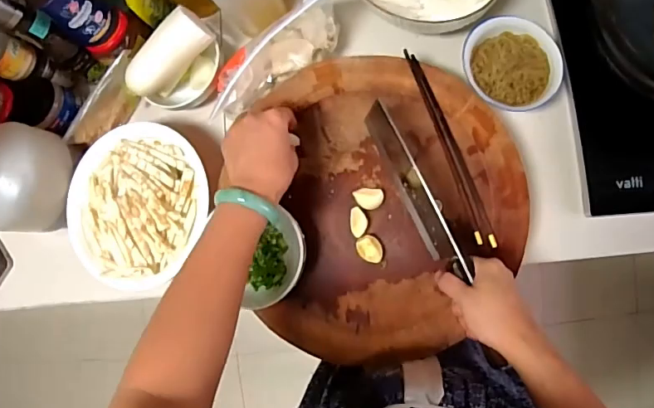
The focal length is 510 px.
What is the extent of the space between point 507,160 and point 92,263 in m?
0.54

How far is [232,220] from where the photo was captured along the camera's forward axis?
0.46 m

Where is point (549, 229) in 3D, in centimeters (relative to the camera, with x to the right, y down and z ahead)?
(29.0, 2.8, 62.6)

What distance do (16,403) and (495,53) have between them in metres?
2.04

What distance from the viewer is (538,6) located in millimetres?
644

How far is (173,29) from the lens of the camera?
1.983 ft

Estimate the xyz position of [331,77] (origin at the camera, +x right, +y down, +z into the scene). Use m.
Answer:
(0.005, -0.156, 0.614)

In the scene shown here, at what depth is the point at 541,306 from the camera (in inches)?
54.67

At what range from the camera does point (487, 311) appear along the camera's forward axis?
447 mm

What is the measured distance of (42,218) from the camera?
24.17 inches

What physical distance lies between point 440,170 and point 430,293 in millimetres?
143

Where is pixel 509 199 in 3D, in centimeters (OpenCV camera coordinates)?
(21.0, -0.8, 56.6)

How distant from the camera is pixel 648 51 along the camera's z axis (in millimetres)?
536

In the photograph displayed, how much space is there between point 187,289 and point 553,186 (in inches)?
18.77

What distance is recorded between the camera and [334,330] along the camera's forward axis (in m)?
0.58

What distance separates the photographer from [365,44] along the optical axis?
681mm
